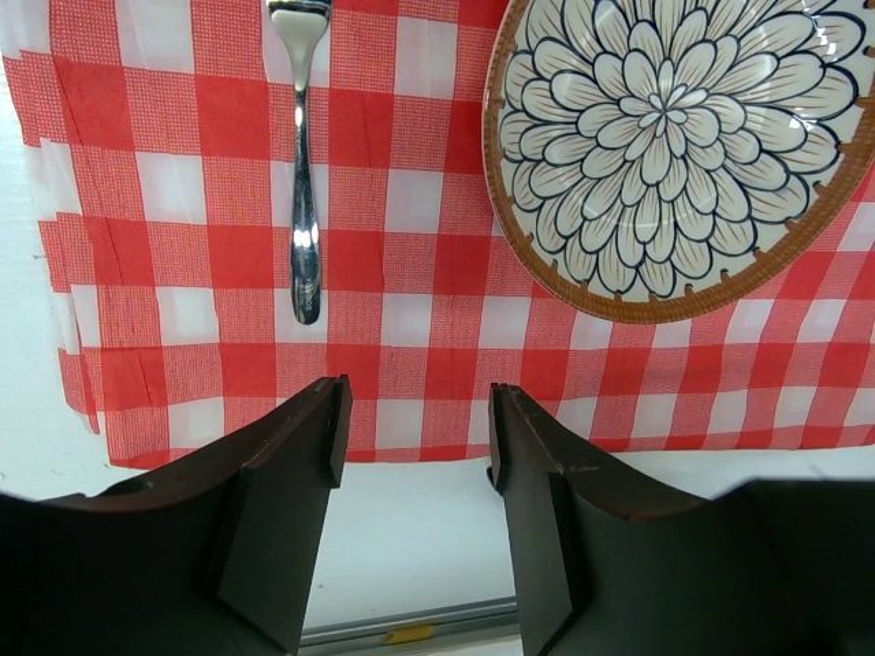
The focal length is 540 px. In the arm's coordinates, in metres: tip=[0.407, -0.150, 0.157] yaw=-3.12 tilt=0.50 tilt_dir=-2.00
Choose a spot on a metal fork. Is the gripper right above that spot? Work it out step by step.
Metal fork: pixel (298, 19)
Where the gripper would land: (365, 252)
Offset right in the picture ≈ -0.023 m
Offset up in the picture ≈ 0.102 m
Picture right, in the arm's axes = (cos(yaw), sin(yaw)) = (cos(-3.12), sin(-3.12)) = (-1.000, -0.022)
Picture up, in the arm's axes = (-sin(yaw), cos(yaw)) = (0.022, -1.000)
Move = offset right × picture right + offset up × picture up = -0.023 × (-1.000, -0.022) + 0.102 × (0.022, -1.000) = (0.025, -0.101) m
Goal = tip + move = (0.407, -0.150) + (0.025, -0.101) = (0.432, -0.251) m
Distance to move = √(0.025² + (-0.101)²) = 0.104 m
Lined up (within 0.02 m)? 0.104 ≥ 0.02, so no
